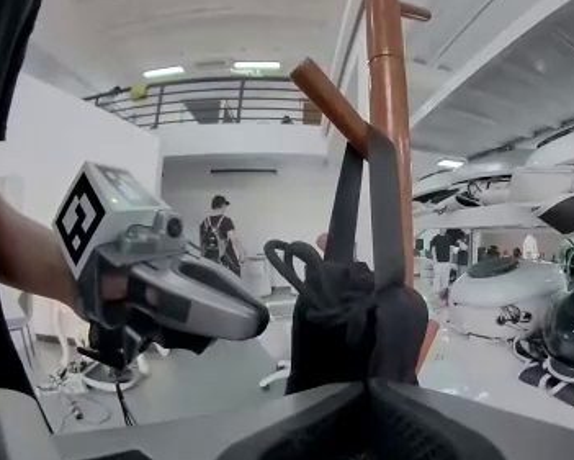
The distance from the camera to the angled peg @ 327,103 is fifteen centimetres.
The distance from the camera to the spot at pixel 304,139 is four hundred thirty-three centimetres.
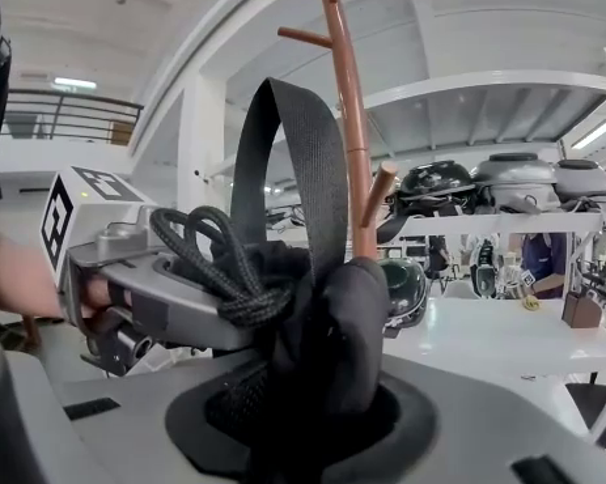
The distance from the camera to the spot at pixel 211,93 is one hundred twenty-five centimetres.
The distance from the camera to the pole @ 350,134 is twenty-four centimetres.
